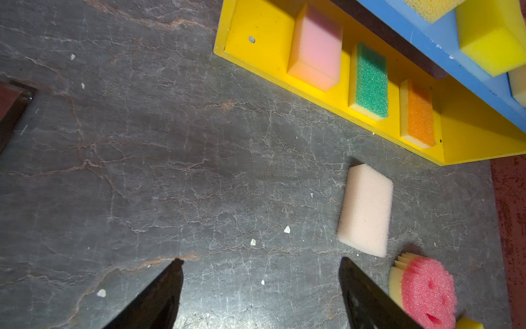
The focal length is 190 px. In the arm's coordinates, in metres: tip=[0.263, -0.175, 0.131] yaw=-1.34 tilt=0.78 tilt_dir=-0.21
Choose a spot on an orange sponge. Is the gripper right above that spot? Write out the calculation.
Orange sponge: pixel (418, 114)
Spot straight below the gripper: (215, 237)
Error right in the picture ≈ 0.370 m
Error up in the picture ≈ 0.193 m
Picture right, in the arm's axes = (cos(yaw), sin(yaw)) = (cos(-1.34), sin(-1.34)) = (0.229, -0.973)
Picture up, in the arm's axes = (-sin(yaw), cos(yaw)) = (0.973, 0.229)
Move = error right · picture right + error up · picture up = 0.370 · (0.229, -0.973) + 0.193 · (0.973, 0.229) = (0.273, -0.316) m
Goal = tip + move = (0.263, -0.175) + (0.273, -0.316) = (0.536, -0.491) m
Distance to move = √(0.273² + (-0.316)²) = 0.418 m
Lined up (within 0.02 m)? 0.418 ≥ 0.02, so no
